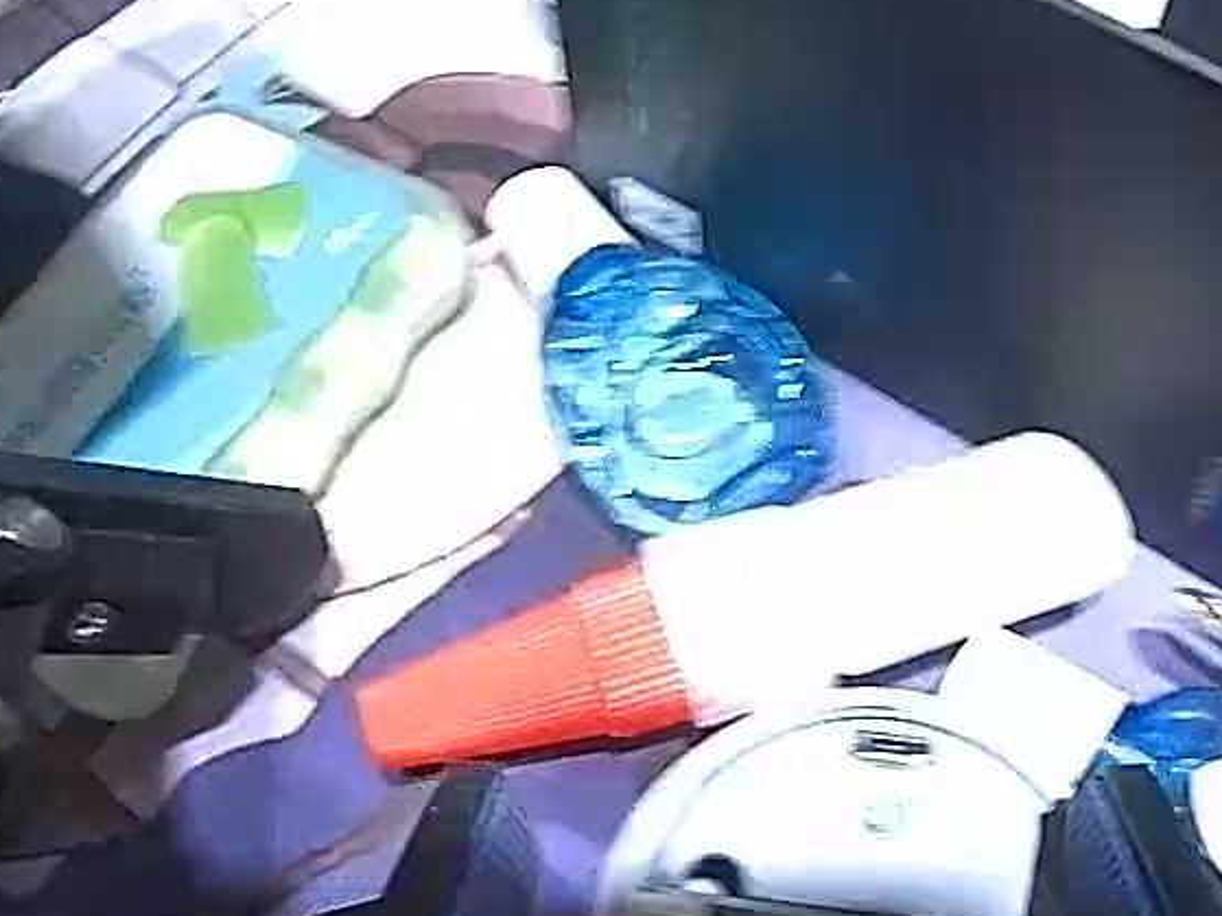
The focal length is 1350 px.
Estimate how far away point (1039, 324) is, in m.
0.144
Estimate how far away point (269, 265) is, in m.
0.160
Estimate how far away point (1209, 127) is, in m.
0.109
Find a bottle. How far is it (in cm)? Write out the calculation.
Position in the image: (731, 615)
Opposite edges: (357, 718), (1124, 505)
Size in pixels = √((1124 - 357)² + (718 - 505)²) = 796 px
Actual size ≈ 8.9 cm
Distance = focal length × actual size / size in pixels = 1350 × 8.9 / 796 = 15.1 cm
